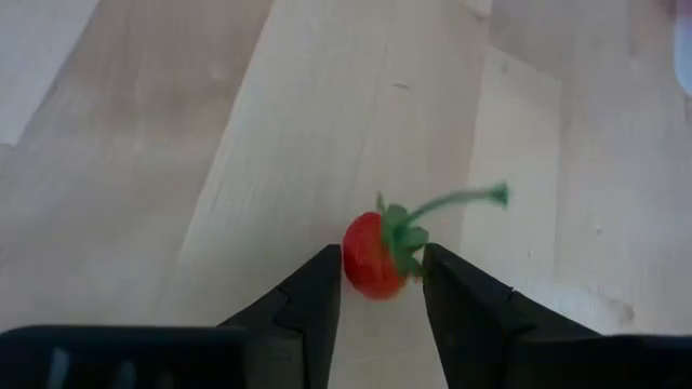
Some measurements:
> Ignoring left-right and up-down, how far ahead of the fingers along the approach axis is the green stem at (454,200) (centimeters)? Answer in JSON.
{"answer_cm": 3.2}
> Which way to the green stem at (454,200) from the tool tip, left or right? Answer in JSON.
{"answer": "right"}
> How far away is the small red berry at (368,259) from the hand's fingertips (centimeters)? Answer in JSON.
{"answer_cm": 0.7}
